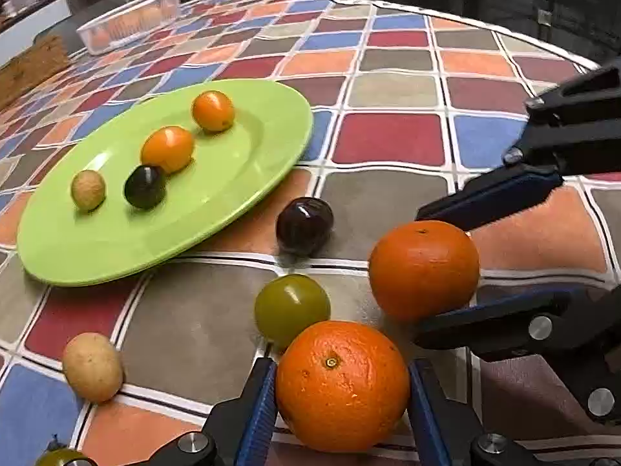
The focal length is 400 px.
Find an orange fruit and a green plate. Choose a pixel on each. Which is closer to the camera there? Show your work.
Orange fruit: at (340, 378), depth ≈ 10.2 cm
Green plate: at (68, 247), depth ≈ 19.7 cm
Depths: 10.2 < 19.7
Closer to the camera: orange fruit
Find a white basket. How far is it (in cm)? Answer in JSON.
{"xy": [128, 22], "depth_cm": 61.8}
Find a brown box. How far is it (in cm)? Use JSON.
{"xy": [42, 60], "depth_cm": 63.5}
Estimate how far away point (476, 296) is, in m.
0.16
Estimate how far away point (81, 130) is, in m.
0.35
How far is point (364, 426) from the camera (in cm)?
10.1
